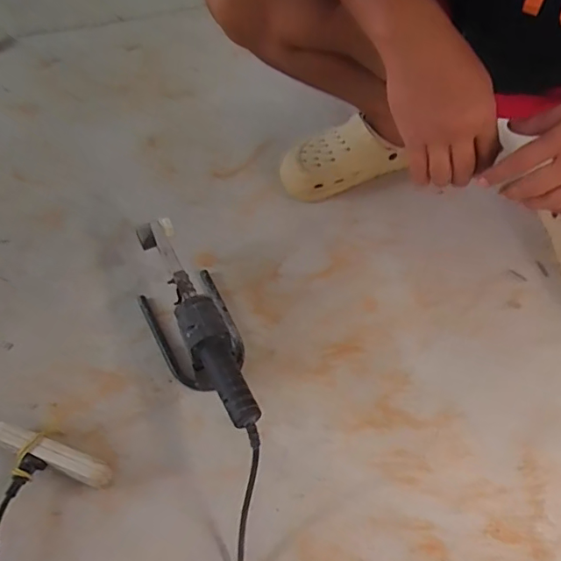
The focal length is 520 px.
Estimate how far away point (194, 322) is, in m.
0.605
